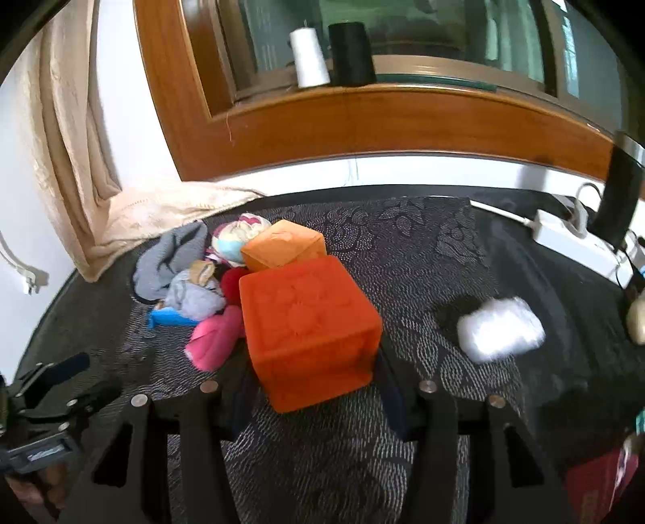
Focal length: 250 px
The distance between the lens and the red ball is 20.2 cm.
The depth of the dark orange cube near <310, 330> is 9.2 cm.
The distance from the camera to the dark patterned cloth is 24.1 cm.
Side to side, the width of the dark orange cube near <310, 330> is about 5.2 cm.
Of the crumpled white plastic wad and the lighter orange cube near <284, 244>, nearest the camera position is the crumpled white plastic wad.
The blue packet has a depth from the camera of 21.6 cm.
